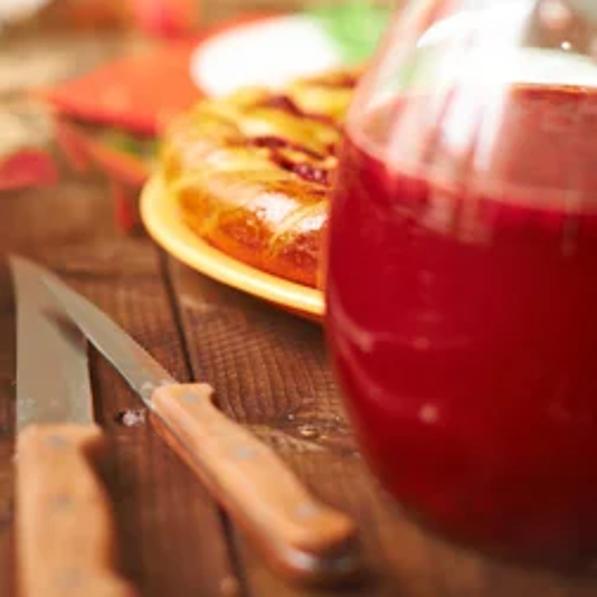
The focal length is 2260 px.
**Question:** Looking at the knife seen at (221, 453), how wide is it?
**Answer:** Looks like 2.5 centimetres.

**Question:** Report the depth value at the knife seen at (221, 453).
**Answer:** The depth is 84.5 centimetres.

